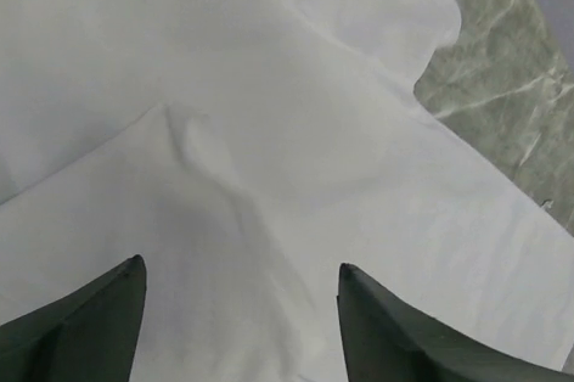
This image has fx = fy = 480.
Which way, and how far, should the hand shift sideways to be centered on the white cloth at (219,72), in cm? Answer in a sentence.
The sideways correction needed to align the end effector with the white cloth at (219,72) is 1.7 cm left.
Find the distance between the white cloth at (219,72) and the camera. Use cm. Answer in a sentence.
The z-distance from the camera to the white cloth at (219,72) is 24.5 cm.
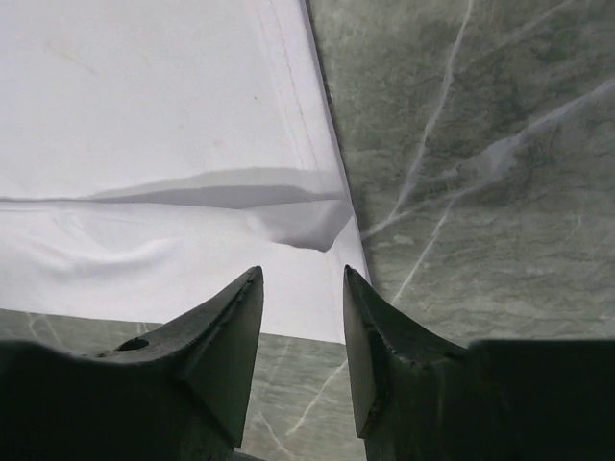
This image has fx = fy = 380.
Which way, and how far, should the hand shift sideways to be centered on the white cloth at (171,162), in cm? Answer in a sentence.
The sideways correction needed to align the end effector with the white cloth is 6.4 cm left.
Find the distance between the white cloth and the camera. Use cm. Answer in a sentence.
The z-distance from the camera to the white cloth is 18.1 cm.
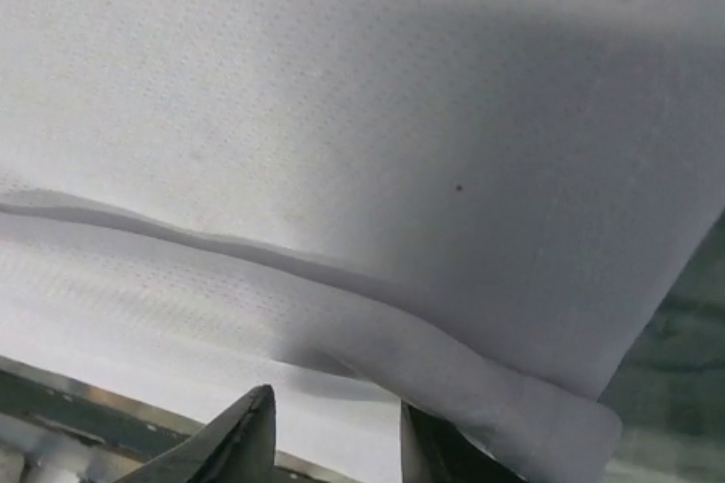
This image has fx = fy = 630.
Which way, and how far, should the hand shift sideways to be centered on the white cloth at (427,170), in cm? Answer in a sentence.
The sideways correction needed to align the end effector with the white cloth at (427,170) is 1.4 cm right.
Find the distance between the white cloth at (427,170) and the camera. Use cm. Answer in a sentence.
The z-distance from the camera to the white cloth at (427,170) is 8.0 cm.
